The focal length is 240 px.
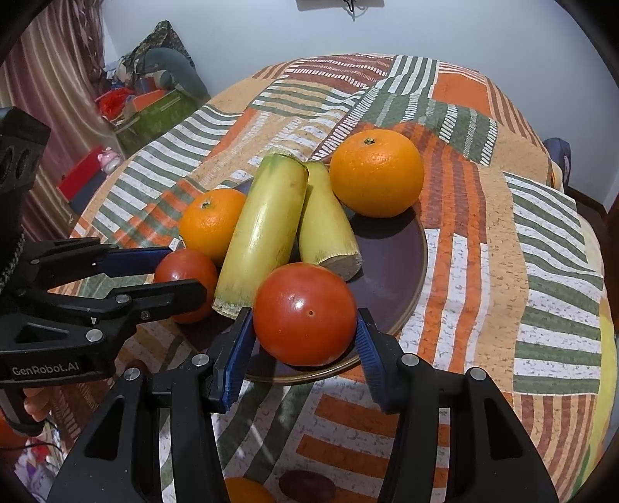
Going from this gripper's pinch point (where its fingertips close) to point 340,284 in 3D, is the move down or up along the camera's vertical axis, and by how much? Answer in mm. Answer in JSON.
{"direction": "up", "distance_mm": 24}

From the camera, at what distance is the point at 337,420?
0.100 meters

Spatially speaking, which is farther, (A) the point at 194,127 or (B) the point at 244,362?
(A) the point at 194,127

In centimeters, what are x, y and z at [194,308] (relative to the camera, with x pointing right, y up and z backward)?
(-5.9, -2.9, -11.9)

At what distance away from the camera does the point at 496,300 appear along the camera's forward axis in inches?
4.50

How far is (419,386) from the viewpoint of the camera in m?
0.061

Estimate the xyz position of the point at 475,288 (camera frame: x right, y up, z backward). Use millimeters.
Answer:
(112, -21, -125)

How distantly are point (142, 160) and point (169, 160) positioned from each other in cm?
4.8

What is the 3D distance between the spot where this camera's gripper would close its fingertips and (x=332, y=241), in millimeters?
49

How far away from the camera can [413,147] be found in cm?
13.4

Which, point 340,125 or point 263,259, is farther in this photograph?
point 340,125

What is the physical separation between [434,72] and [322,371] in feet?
1.884

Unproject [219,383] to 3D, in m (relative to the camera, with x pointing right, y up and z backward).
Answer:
(-0.027, -0.042, -0.068)

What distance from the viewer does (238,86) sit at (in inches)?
15.31

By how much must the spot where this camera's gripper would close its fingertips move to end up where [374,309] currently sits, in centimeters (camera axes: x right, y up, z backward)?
(4.0, 0.6, -0.1)

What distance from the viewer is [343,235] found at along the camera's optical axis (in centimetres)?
14.0

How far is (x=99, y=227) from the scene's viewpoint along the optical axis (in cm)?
26.7

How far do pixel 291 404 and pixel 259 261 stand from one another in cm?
8.2

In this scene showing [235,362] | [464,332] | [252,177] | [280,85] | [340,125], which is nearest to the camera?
[235,362]

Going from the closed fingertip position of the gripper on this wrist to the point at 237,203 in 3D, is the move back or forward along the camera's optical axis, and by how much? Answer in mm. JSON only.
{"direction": "forward", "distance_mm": 35}

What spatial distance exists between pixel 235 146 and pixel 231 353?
0.295 m

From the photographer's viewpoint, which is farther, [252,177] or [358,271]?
[252,177]

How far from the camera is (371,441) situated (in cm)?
8.9

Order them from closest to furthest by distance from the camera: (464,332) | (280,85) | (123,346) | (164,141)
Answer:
(464,332) → (123,346) → (164,141) → (280,85)

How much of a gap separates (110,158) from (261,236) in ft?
3.129

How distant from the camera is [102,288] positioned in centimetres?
19.1

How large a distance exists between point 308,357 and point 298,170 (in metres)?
0.112
